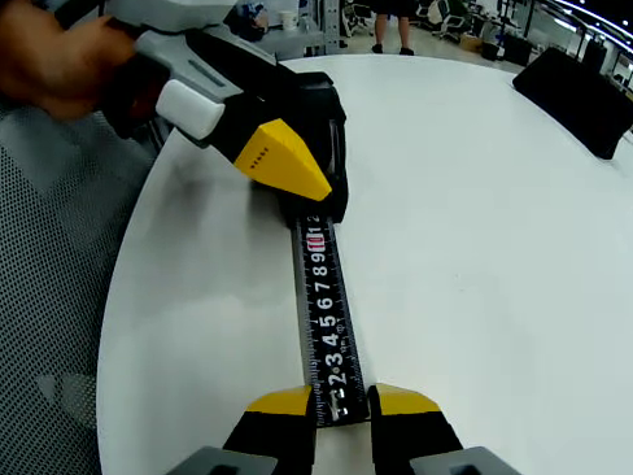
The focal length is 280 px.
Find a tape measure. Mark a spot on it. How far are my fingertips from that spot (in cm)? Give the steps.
Where the fingertips would meet: at (342, 383), depth: about 12.5 cm
Tape measure: at (328, 341), depth: about 12.3 cm
Ahead = object depth - fingertip depth = 12.3 - 12.5 = -0.2 cm
Right of the fingertips: about -0.7 cm
Down from the fingertips: about -2.3 cm
Total distance = sqrt(ahead^2 + right^2 + down^2) = sqrt((-0.2)^2 + (-0.7)^2 + (-2.3)^2) = 2.4 cm
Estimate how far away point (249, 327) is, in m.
0.144
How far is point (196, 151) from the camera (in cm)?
24.3
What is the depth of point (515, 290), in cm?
15.1
